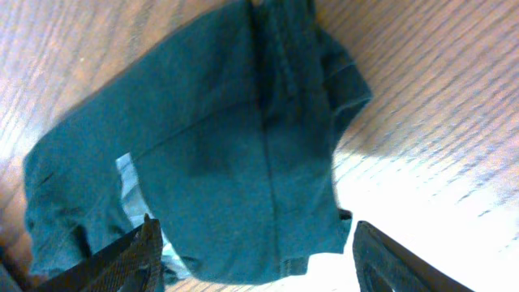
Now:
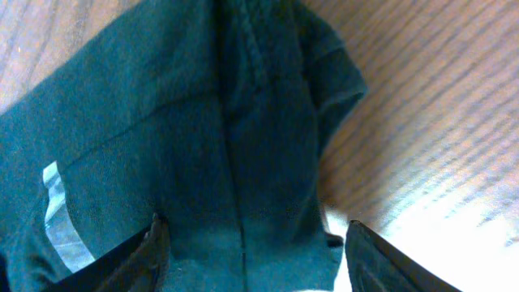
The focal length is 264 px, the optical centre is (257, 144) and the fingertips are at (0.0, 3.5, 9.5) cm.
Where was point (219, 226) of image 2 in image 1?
[257, 203]
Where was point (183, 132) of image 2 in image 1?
[231, 131]
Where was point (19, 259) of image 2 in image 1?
[99, 228]
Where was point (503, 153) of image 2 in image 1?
[477, 145]
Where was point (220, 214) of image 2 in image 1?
[258, 194]
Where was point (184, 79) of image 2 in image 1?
[233, 91]
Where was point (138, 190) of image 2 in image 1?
[194, 175]
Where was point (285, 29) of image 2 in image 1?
[310, 54]
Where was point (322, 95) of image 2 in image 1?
[338, 101]
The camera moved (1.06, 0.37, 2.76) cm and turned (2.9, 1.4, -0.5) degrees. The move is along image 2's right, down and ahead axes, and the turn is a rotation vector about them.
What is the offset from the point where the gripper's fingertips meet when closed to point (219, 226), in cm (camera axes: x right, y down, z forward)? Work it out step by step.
Match in image 1: (257, 203)
Lens distortion: small
Corrected for the turn = (257, 203) rotated by (-2.9, -1.4, 0.5) degrees = (250, 217)
Disparity in x = 250 - 219 = 31 px
Pixels from centre = 250 - 257 = -7 px
Depth = (focal length · move right - pixels from centre · move ahead) / disparity = (264 · 1.06 - (-7) · 2.76) / 31 = (279.84 - (-19.32)) / 31 = 299.16 / 31 = 9.7 cm
Right of the camera = (x - centre x) · depth / focal length = (219 - 257) · 9.7 / 264 = -1.4 cm
Down from the camera = (y - centre y) · depth / focal length = (226 - 144) · 9.7 / 264 = 3.0 cm
From the fingertips = (right, down, depth) - fingertips = (-1.4, 3.0, 9.7) - (0.0, 3.5, 9.5) = (-1.4, -0.5, 0.2) cm
Between the fingers? yes
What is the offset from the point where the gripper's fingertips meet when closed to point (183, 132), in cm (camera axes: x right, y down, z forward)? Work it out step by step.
Match in image 1: (231, 131)
Lens distortion: small
Corrected for the turn = (231, 131) rotated by (-2.9, -1.4, 0.5) degrees = (225, 144)
Disparity in x = 225 - 183 = 42 px
Pixels from centre = 225 - 257 = -32 px
Depth = (focal length · move right - pixels from centre · move ahead) / disparity = (264 · 1.06 - (-32) · 2.76) / 42 = (279.84 - (-88.32)) / 42 = 368.16 / 42 = 8.8 cm
Right of the camera = (x - centre x) · depth / focal length = (183 - 257) · 8.8 / 264 = -2.5 cm
Down from the camera = (y - centre y) · depth / focal length = (132 - 144) · 8.8 / 264 = -0.4 cm
From the fingertips = (right, down, depth) - fingertips = (-2.5, -0.4, 8.8) - (0.0, 3.5, 9.5) = (-2.5, -3.9, -0.7) cm
Between the fingers? no
